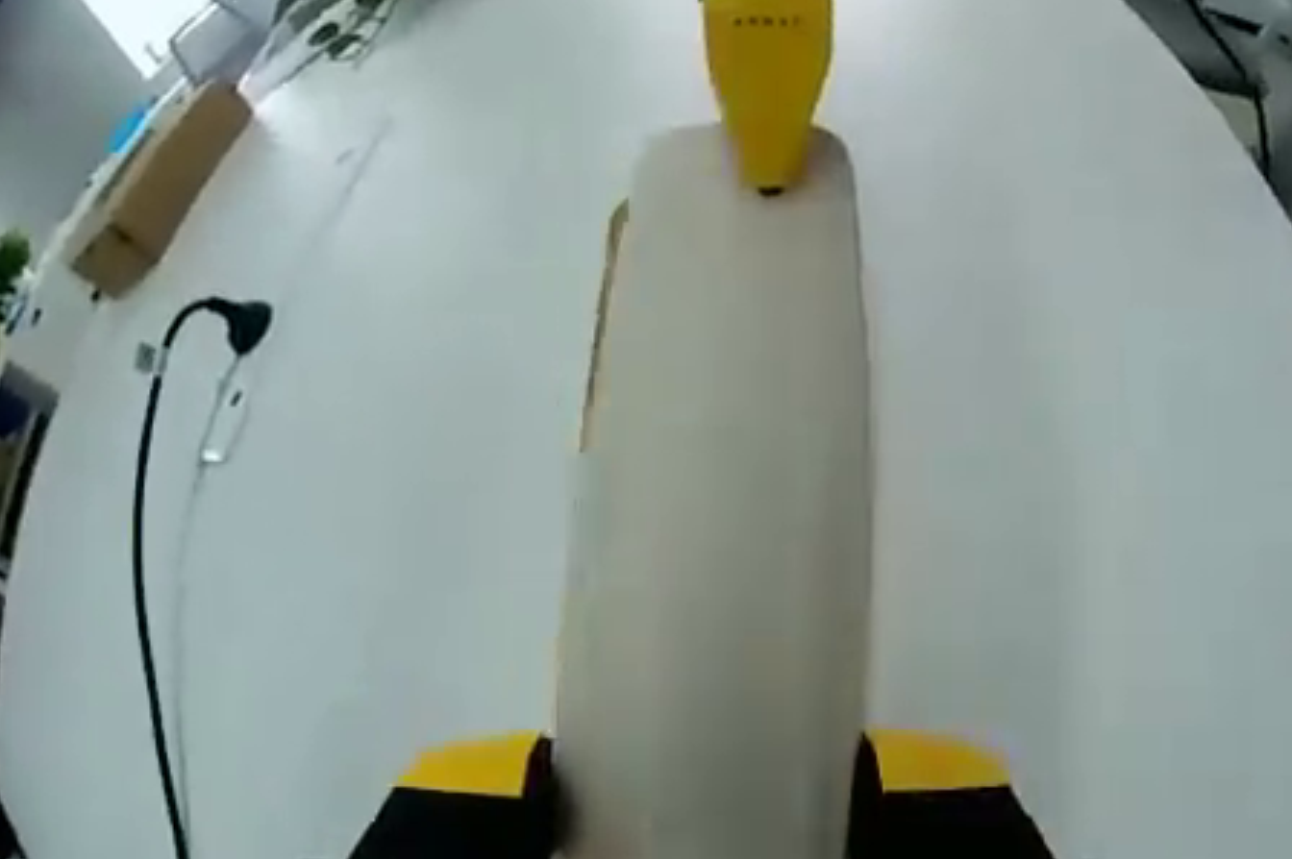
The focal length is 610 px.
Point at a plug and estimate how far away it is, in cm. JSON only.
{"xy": [249, 324], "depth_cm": 29.1}
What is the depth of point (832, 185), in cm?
13.1
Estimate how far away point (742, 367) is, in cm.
11.2
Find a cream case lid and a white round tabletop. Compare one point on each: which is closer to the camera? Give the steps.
Cream case lid: at (708, 629), depth: about 9.7 cm
White round tabletop: at (1091, 482), depth: about 17.0 cm
Compare the depths: 9.7 < 17.0
Closer to the camera: cream case lid
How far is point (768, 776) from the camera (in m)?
0.089
